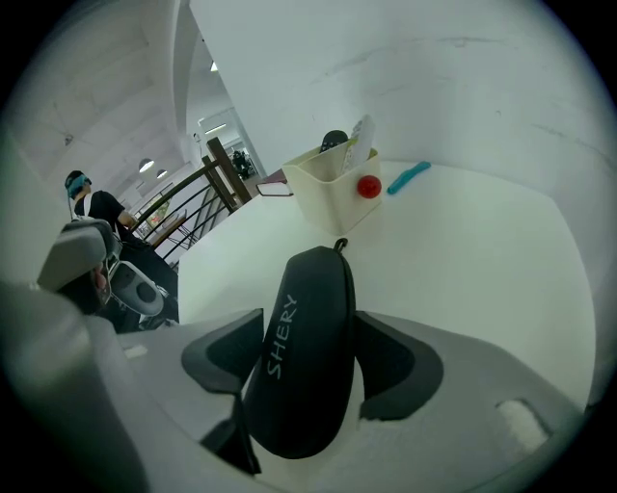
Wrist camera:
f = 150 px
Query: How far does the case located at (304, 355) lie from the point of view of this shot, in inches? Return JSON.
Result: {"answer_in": 3.3}
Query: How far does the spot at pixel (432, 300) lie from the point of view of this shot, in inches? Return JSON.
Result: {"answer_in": 4.1}
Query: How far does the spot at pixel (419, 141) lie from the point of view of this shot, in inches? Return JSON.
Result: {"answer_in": 9.8}
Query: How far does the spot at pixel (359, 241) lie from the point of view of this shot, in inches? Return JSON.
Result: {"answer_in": 7.4}
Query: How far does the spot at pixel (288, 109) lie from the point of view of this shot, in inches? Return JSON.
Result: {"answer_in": 16.9}
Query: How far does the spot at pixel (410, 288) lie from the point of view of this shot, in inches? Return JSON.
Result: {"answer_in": 4.8}
